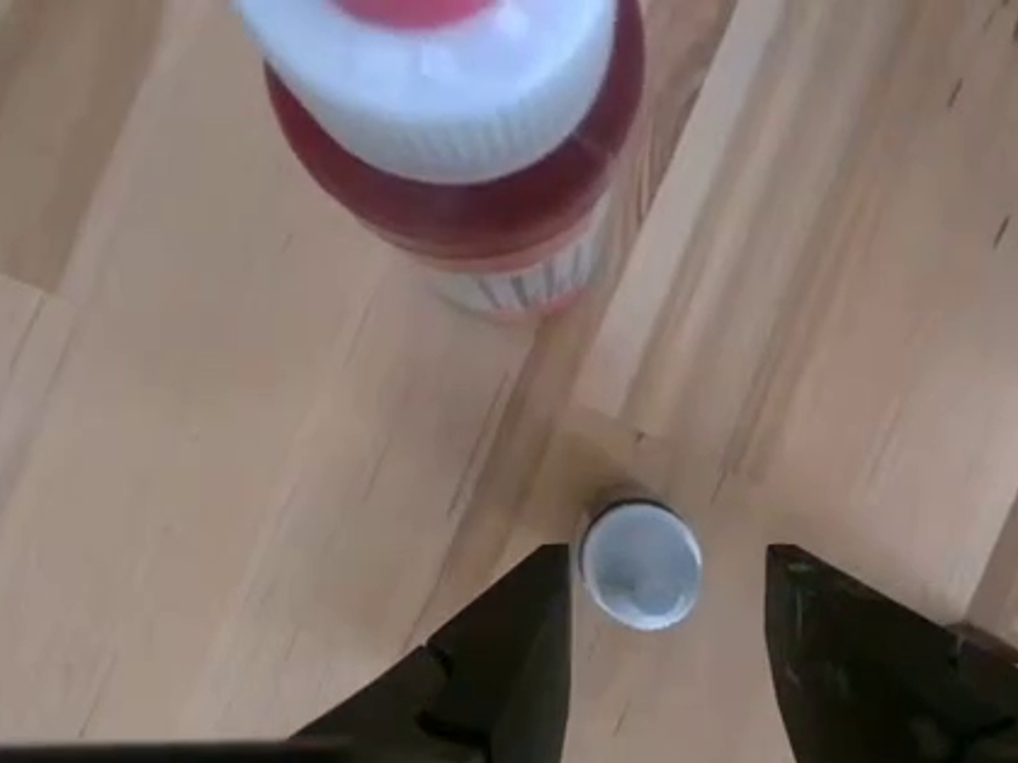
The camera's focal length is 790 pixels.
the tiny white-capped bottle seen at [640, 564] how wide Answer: 1.9 cm
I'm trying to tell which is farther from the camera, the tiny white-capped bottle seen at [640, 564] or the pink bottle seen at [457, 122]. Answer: the tiny white-capped bottle
